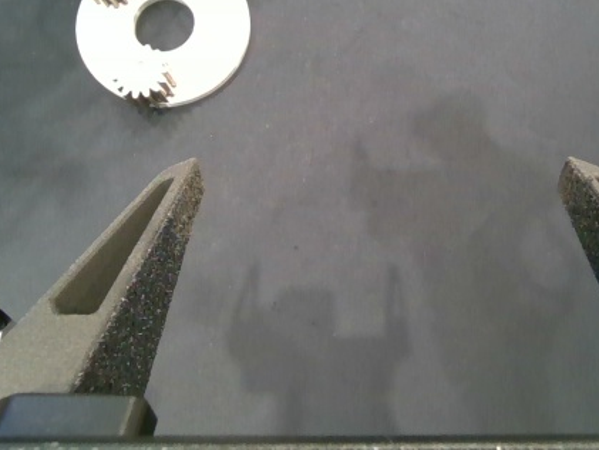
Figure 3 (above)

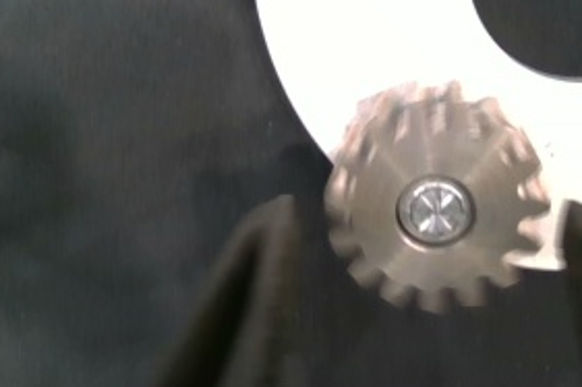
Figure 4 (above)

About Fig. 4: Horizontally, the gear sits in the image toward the right.
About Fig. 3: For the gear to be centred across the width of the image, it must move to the right.
